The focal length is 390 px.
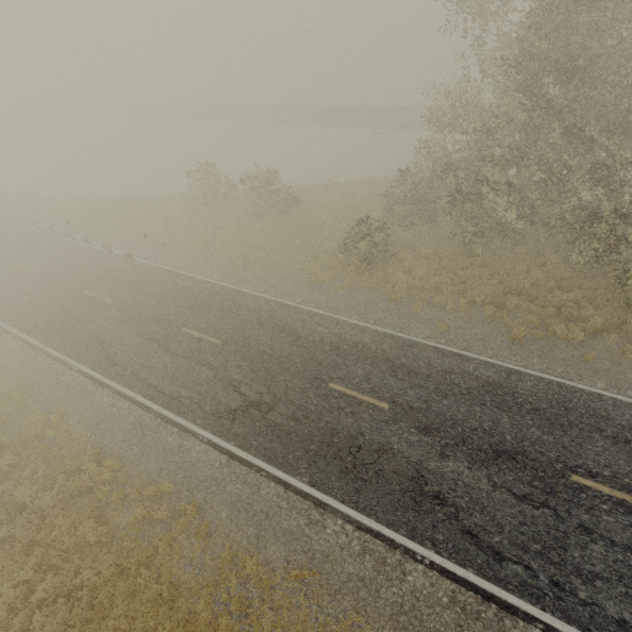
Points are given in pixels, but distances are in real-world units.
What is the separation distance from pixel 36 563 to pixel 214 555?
200 inches

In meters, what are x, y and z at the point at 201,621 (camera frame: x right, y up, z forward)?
(-2.73, -7.30, 8.96)

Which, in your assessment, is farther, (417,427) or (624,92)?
(624,92)

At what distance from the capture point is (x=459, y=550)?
31.1 feet

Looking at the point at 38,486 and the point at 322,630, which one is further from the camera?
the point at 38,486

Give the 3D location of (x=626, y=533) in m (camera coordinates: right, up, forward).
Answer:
(7.37, -5.18, 9.43)

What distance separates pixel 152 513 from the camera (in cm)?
1048

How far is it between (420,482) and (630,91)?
15973 millimetres

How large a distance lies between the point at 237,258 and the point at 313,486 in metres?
14.5

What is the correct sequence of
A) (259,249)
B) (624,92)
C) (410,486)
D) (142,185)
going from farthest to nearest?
(142,185) → (259,249) → (624,92) → (410,486)

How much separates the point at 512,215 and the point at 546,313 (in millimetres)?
4058

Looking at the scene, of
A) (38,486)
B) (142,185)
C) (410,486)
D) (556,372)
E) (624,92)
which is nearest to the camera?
(410,486)

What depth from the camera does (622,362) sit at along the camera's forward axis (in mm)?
13865

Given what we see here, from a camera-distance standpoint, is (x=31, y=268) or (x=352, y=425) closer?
(x=352, y=425)

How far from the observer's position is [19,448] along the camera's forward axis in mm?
13163

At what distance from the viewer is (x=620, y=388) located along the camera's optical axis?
13.0 metres

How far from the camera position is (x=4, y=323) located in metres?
19.1

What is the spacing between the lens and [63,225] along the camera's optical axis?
28.7 meters

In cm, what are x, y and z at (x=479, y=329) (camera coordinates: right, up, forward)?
(643, -56, 1581)

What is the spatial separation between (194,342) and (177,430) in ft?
13.8

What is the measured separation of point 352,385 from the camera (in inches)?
540
